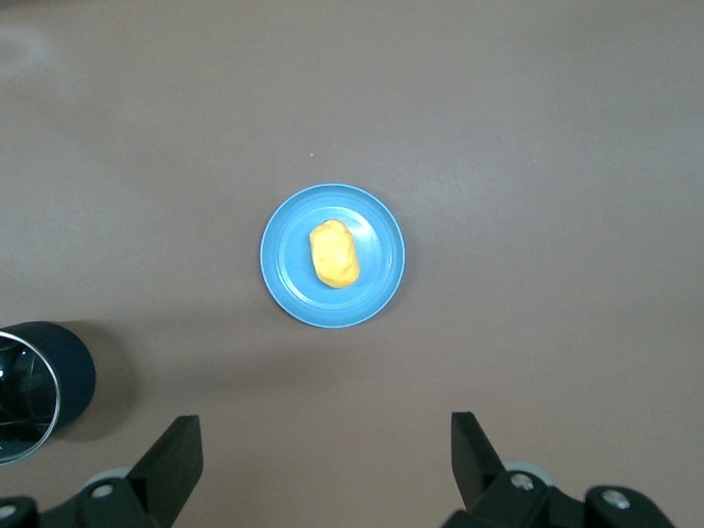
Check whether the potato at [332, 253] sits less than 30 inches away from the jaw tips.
yes

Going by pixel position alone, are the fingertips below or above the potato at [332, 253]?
below

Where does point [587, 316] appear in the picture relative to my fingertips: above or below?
above

